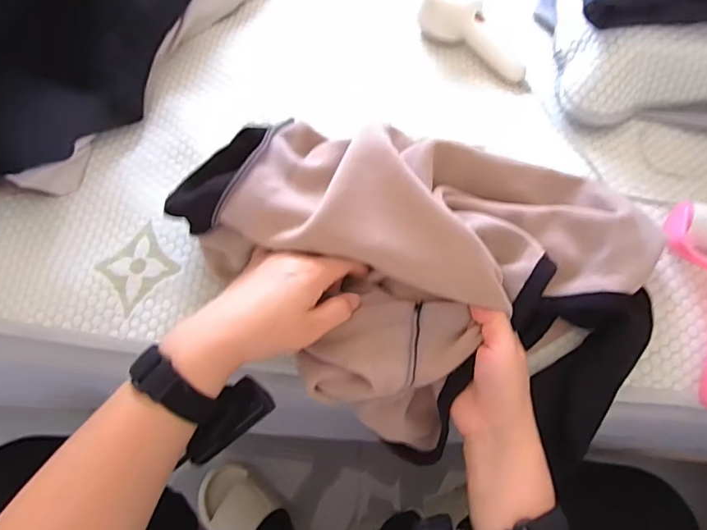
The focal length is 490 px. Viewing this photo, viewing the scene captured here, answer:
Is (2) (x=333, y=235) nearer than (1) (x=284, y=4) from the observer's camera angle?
Yes

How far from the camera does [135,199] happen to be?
21.19 inches

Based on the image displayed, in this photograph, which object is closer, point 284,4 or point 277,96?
point 277,96

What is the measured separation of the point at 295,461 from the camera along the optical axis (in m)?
1.420

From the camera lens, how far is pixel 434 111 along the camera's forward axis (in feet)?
1.952

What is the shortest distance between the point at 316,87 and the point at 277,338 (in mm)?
389

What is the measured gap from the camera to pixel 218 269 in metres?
0.473

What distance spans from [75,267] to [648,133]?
647 mm

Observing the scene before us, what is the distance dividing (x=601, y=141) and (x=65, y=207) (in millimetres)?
602

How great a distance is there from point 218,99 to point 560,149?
16.18 inches

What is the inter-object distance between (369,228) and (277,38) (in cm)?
41.9

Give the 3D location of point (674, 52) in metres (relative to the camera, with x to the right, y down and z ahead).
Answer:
(0.341, -0.226, 0.509)

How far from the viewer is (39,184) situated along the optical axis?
53.6cm

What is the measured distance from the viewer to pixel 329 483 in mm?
1421

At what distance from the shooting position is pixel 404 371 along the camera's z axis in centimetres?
37.9

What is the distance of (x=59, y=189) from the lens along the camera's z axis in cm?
55.2

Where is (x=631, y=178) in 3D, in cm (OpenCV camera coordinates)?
(30.9, -9.6, 53.4)

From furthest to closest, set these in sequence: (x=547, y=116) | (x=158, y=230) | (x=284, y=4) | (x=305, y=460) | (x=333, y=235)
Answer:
1. (x=305, y=460)
2. (x=284, y=4)
3. (x=547, y=116)
4. (x=158, y=230)
5. (x=333, y=235)

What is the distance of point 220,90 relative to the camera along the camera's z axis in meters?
0.618

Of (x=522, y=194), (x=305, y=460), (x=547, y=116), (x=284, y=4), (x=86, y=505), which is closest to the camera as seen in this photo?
(x=86, y=505)

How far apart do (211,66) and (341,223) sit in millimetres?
382

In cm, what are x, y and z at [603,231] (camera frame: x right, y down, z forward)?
(22.0, -2.9, 42.5)
